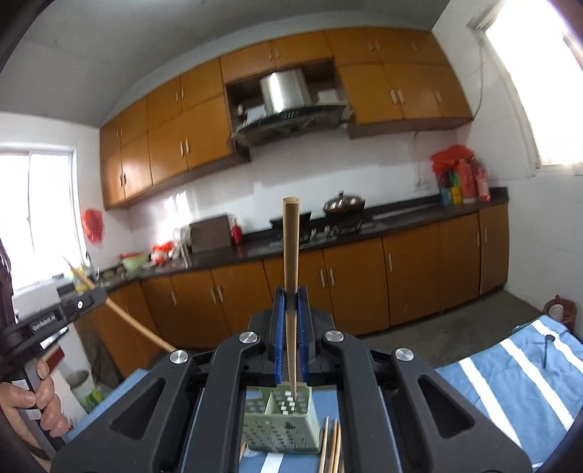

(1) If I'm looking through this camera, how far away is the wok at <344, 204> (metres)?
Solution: The wok at <344, 204> appears at a camera distance of 1.51 m.
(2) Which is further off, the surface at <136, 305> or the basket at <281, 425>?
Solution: Comparing the basket at <281, 425> and the surface at <136, 305>, the more distant object is the surface at <136, 305>.
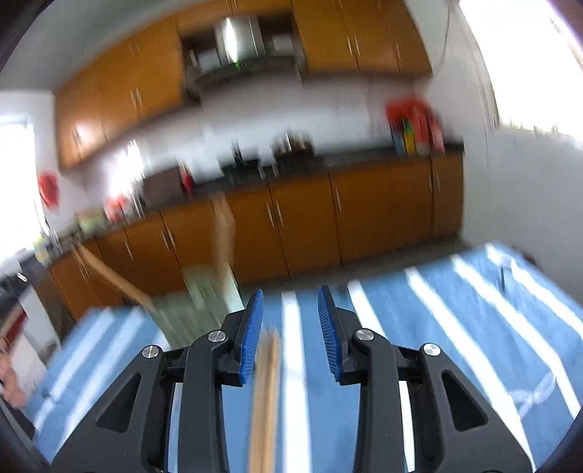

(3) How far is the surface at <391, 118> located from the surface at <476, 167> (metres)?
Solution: Straight-line distance, the surface at <391, 118> to the surface at <476, 167>: 0.86 m.
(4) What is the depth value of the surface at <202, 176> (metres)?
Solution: The surface at <202, 176> appears at a camera distance of 1.85 m.
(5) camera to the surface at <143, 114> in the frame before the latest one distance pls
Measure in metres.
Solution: The camera is separated from the surface at <143, 114> in the frame before the latest one by 1.59 m.
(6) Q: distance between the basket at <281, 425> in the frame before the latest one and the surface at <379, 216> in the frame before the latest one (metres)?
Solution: The vector from the basket at <281, 425> in the frame before the latest one to the surface at <379, 216> in the frame before the latest one has a length of 1.81 m.
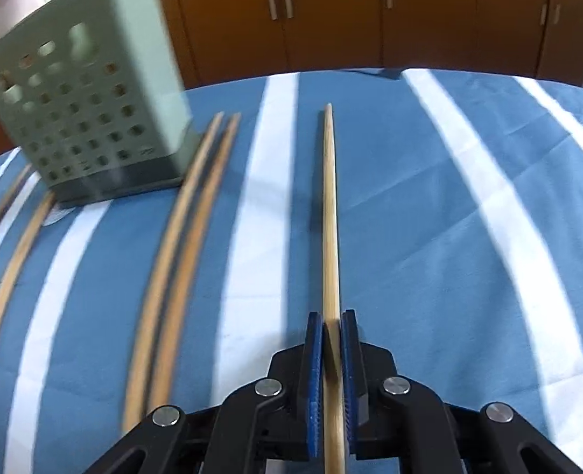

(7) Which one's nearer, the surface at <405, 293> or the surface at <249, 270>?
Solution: Between the surface at <249, 270> and the surface at <405, 293>, the nearer to the camera turns out to be the surface at <405, 293>.
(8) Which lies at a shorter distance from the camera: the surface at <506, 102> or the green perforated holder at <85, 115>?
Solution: From the camera's viewpoint, the closer of the surface at <506, 102> and the green perforated holder at <85, 115> is the green perforated holder at <85, 115>.
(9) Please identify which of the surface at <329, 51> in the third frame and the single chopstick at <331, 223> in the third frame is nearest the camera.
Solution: Of the two, the surface at <329, 51> in the third frame and the single chopstick at <331, 223> in the third frame, the one nearest the camera is the single chopstick at <331, 223> in the third frame.
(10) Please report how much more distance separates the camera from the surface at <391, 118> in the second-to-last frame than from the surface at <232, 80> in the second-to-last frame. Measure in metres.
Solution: The difference in camera distance, the surface at <391, 118> in the second-to-last frame minus the surface at <232, 80> in the second-to-last frame, is 0.23 m.
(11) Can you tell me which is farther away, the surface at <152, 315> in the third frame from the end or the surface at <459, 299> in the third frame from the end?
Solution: Of the surface at <152, 315> in the third frame from the end and the surface at <459, 299> in the third frame from the end, the one sitting further away is the surface at <152, 315> in the third frame from the end.
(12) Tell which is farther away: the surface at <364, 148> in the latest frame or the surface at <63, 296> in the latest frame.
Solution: Of the two, the surface at <364, 148> in the latest frame and the surface at <63, 296> in the latest frame, the farther is the surface at <364, 148> in the latest frame.
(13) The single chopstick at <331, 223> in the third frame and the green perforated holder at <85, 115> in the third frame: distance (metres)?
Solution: The vector from the single chopstick at <331, 223> in the third frame to the green perforated holder at <85, 115> in the third frame has a length of 0.16 m.
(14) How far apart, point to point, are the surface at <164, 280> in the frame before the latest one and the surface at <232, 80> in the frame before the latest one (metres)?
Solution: From the surface at <164, 280> in the frame before the latest one to the surface at <232, 80> in the frame before the latest one it is 1.68 m.
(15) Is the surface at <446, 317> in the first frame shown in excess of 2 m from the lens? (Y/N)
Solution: N.
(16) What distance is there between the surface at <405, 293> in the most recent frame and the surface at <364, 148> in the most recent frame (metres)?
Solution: The surface at <405, 293> in the most recent frame and the surface at <364, 148> in the most recent frame are 0.11 m apart.
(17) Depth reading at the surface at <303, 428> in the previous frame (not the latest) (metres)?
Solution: The distance from the camera to the surface at <303, 428> in the previous frame (not the latest) is 0.20 m.
